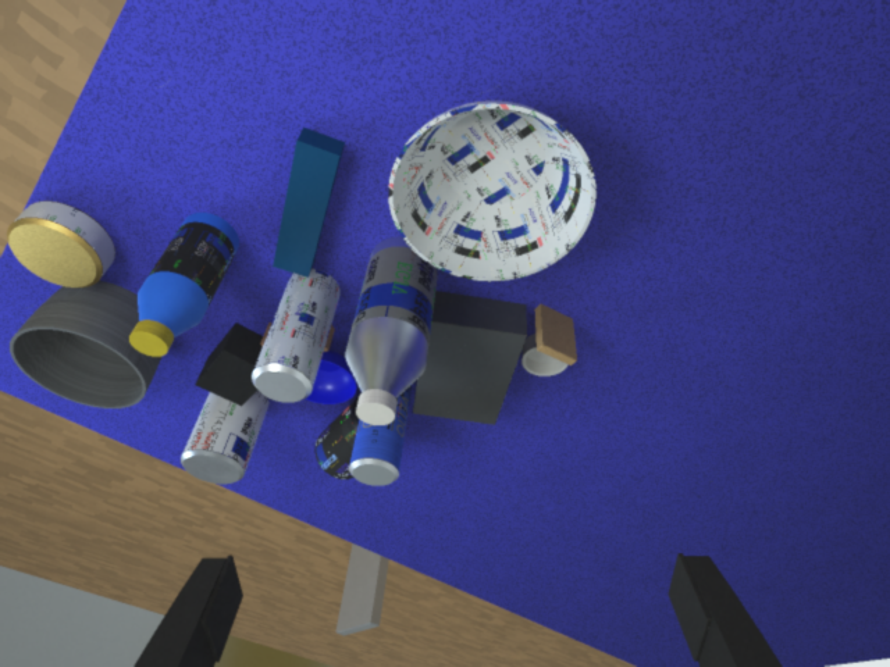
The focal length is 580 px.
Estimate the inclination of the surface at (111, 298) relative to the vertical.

approx. 7 degrees

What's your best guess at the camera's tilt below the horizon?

approx. 43 degrees

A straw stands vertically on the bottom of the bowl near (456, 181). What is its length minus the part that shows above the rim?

approx. 63 mm

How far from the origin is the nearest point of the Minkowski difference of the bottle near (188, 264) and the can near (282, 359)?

approx. 56 mm

